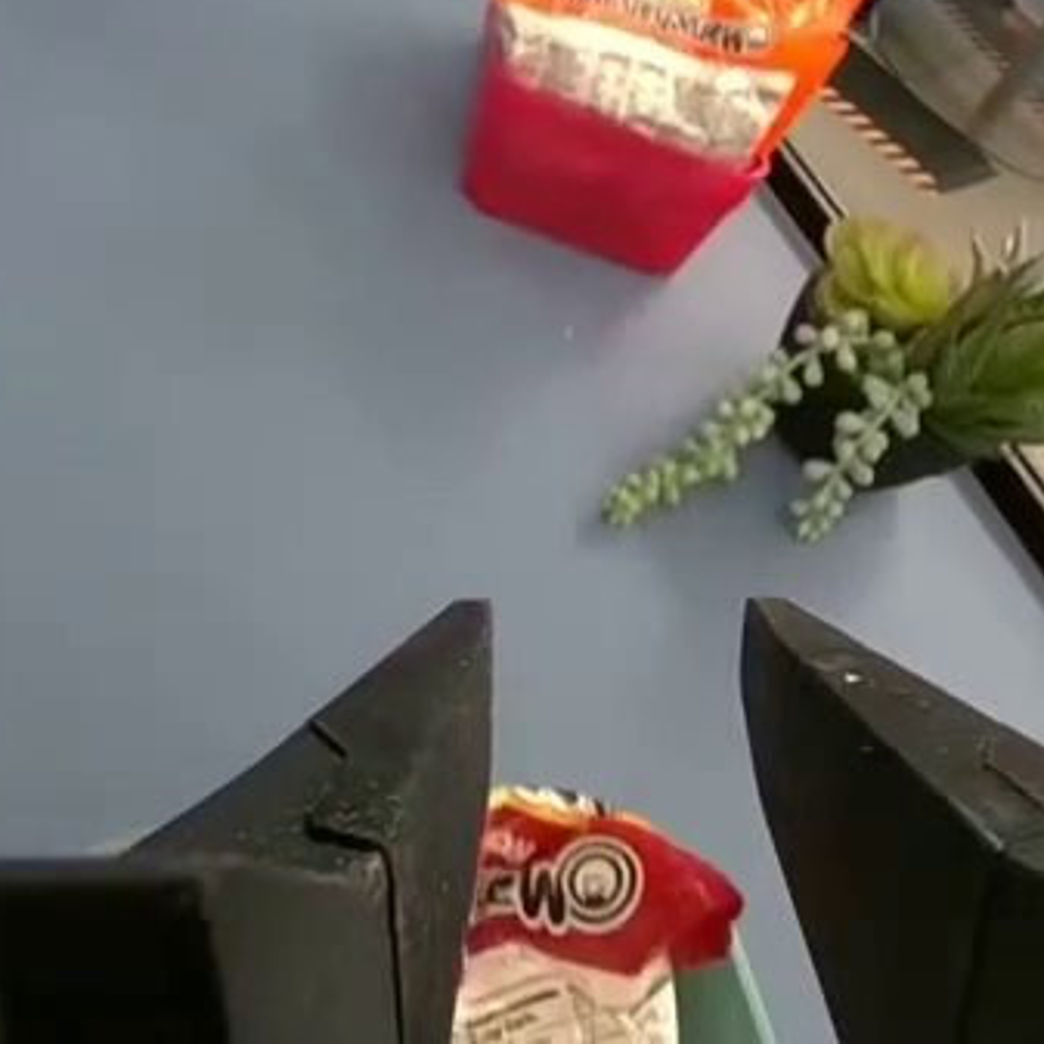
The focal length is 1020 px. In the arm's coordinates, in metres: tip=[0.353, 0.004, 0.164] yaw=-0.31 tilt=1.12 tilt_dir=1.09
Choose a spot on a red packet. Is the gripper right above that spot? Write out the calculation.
Red packet: at (568, 896)
Going straight down, the gripper lands at: (337, 1029)
Gap right in the picture ≈ 0.019 m
Gap up in the picture ≈ 0.000 m
Picture right, in the arm's axes = (cos(yaw), sin(yaw)) = (cos(-0.31), sin(-0.31)) = (0.952, -0.305)
Picture up, in the arm's axes = (-sin(yaw), cos(yaw)) = (0.305, 0.952)
Move = gap right × picture right + gap up × picture up = 0.019 × (0.952, -0.305) + 0.000 × (0.305, 0.952) = (0.018, -0.006) m
Goal = tip + move = (0.353, 0.004) + (0.018, -0.006) = (0.371, -0.002) m
Length of the move = √(0.018² + (-0.006)²) = 0.019 m
Lined up (within 0.02 m)? 0.019 < 0.02, so yes
